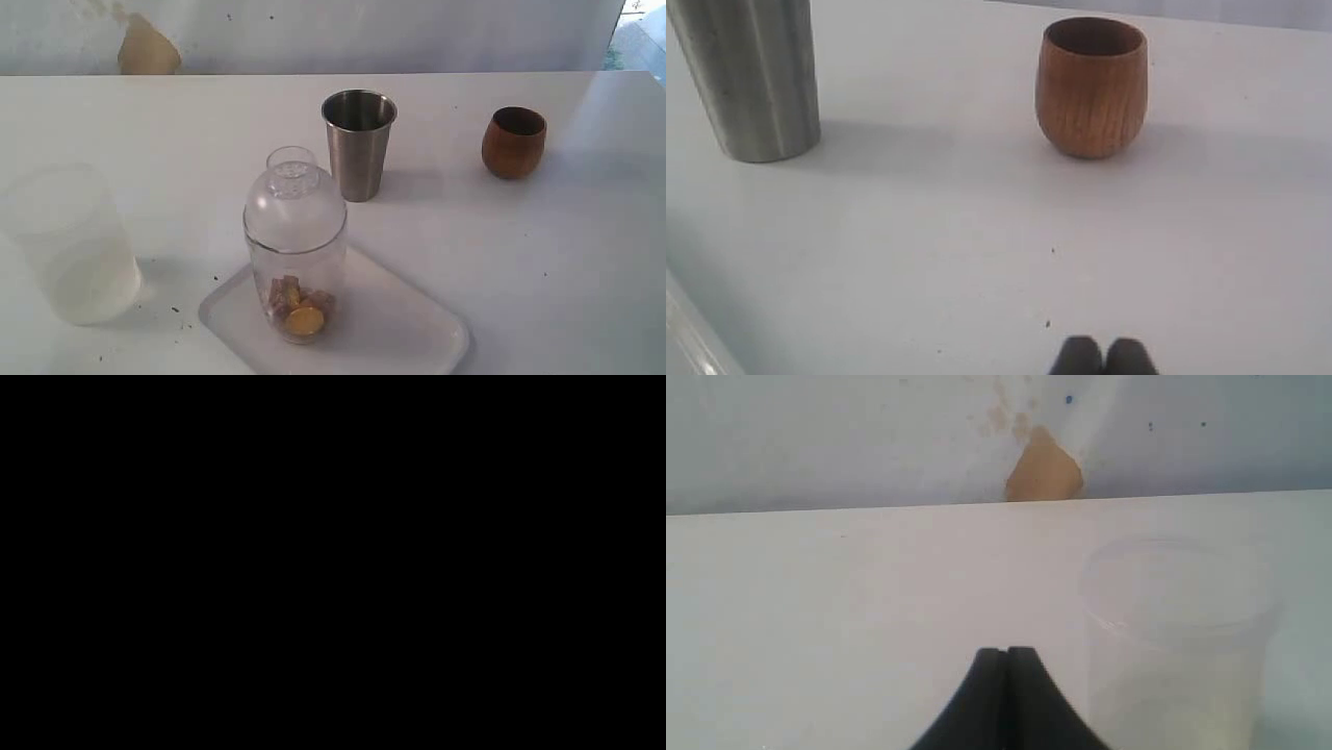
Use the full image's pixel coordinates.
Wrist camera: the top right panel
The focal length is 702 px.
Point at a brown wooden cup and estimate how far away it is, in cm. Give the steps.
Position in the image: (1090, 85)
Edge pixels: (1091, 16), (1091, 159)
Apparent span = 159 - 16 = 143 px
Actual span ≈ 9.7 cm
Depth = focal length × actual span / apparent span = 702 × 9.7 / 143 = 47.6 cm
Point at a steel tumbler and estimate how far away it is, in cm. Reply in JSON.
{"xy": [738, 40], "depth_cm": 40.1}
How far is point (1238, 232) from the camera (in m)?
0.430
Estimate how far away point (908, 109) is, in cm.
52.9
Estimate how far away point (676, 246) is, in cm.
38.5
